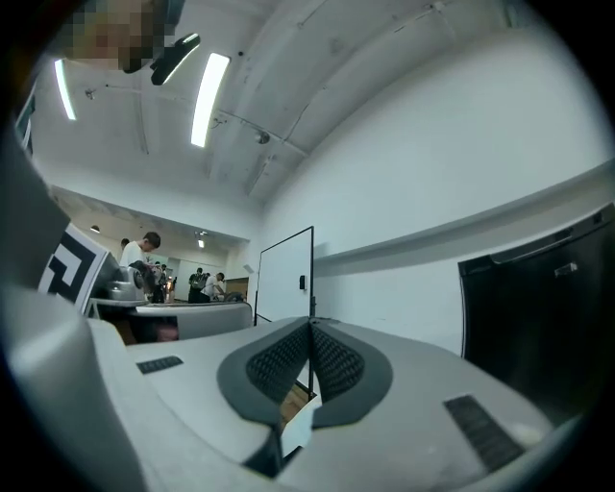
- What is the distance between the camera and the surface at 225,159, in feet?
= 6.9
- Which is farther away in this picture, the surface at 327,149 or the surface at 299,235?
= surface at 327,149
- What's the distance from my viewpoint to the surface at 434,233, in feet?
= 2.1
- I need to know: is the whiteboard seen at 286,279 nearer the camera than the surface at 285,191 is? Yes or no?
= Yes
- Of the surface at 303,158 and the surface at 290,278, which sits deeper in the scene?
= surface at 303,158
